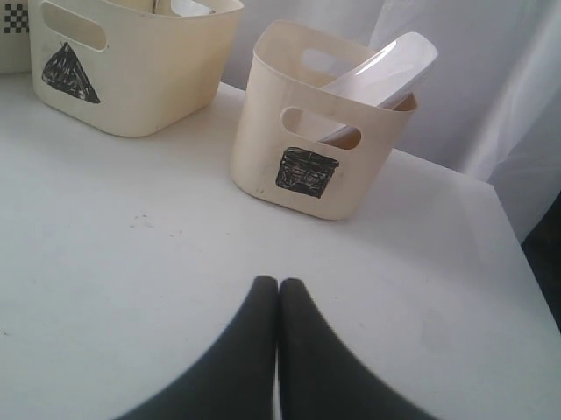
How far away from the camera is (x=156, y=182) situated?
0.458 metres

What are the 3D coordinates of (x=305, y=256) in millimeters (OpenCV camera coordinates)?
(26, 63, 426)

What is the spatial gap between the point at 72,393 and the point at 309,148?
280mm

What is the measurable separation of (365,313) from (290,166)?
161 millimetres

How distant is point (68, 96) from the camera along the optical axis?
0.468 meters

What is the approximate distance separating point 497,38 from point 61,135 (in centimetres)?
65.2

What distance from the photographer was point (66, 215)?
37.9 centimetres

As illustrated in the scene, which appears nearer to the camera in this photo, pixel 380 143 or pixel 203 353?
pixel 203 353

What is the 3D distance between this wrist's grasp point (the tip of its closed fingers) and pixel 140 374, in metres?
0.202

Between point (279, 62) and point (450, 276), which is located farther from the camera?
point (279, 62)

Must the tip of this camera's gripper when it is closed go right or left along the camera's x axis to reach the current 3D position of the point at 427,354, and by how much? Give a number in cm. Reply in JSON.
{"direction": "right", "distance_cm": 12.4}

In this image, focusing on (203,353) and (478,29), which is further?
(478,29)

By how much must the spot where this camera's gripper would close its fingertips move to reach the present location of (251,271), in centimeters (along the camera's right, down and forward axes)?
(-2.5, 3.8, 26.6)

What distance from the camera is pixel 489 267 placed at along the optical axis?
510 mm

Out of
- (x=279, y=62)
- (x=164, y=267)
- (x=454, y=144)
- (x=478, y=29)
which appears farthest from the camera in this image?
(x=454, y=144)

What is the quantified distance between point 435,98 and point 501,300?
1.342ft

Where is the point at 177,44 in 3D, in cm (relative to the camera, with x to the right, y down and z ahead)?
(-10.5, -15.4, 44.8)

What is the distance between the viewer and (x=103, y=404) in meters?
0.259

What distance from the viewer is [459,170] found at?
2.713 feet

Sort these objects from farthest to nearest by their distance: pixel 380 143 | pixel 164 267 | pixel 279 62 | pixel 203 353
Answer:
pixel 279 62
pixel 380 143
pixel 164 267
pixel 203 353

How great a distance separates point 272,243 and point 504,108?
1.768 feet

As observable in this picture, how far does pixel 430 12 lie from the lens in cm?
68.8

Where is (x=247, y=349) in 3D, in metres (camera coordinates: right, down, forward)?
(-0.006, 0.029, 0.082)

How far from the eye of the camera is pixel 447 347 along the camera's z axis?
1.243ft

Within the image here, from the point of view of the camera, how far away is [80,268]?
33.8 cm

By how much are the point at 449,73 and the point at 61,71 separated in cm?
58.9

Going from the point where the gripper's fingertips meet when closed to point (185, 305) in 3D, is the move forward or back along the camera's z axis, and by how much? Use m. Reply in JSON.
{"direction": "forward", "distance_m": 0.215}
